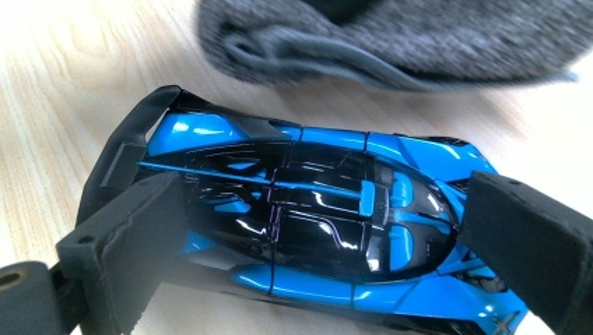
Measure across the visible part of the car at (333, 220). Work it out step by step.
Actual size: about 6.2 cm
Edges: (318, 308), (349, 130)
Size in pixels = sqrt((349 - 318)^2 + (308 - 130)^2) = 181 px
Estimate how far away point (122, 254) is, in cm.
5.9
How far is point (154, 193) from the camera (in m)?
0.071
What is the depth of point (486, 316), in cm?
8.5
